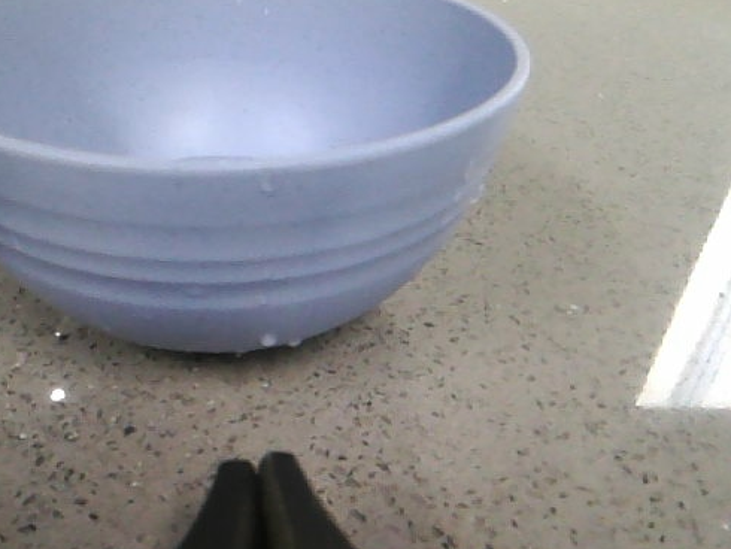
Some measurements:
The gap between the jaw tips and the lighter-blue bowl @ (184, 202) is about 5 centimetres.
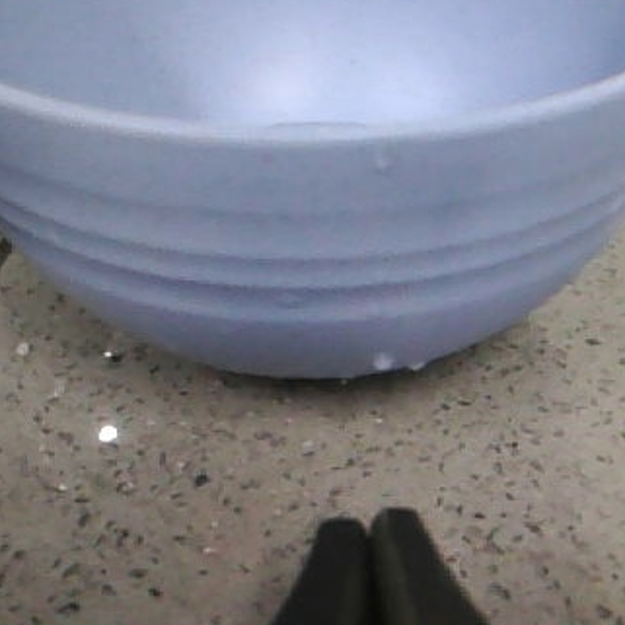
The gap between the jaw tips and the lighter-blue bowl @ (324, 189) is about 5 centimetres.
